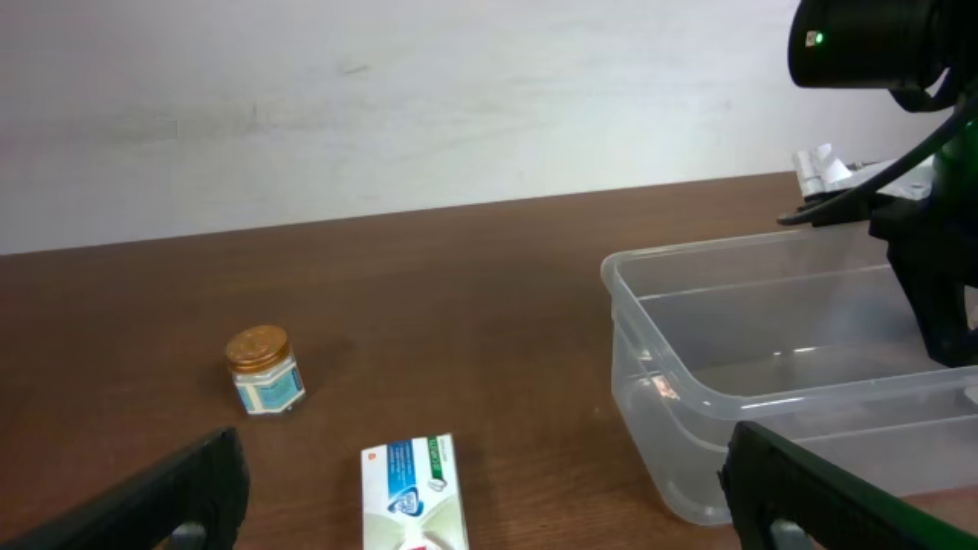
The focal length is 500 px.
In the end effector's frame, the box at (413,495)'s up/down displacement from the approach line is 136 millimeters down.
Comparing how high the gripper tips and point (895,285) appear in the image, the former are lower.
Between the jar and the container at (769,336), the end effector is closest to the jar.
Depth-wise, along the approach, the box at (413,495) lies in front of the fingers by 104 millimeters.
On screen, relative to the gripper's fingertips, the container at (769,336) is higher.
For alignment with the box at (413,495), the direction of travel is left.
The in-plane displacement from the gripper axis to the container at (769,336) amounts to 196 millimeters right and 120 millimeters down.
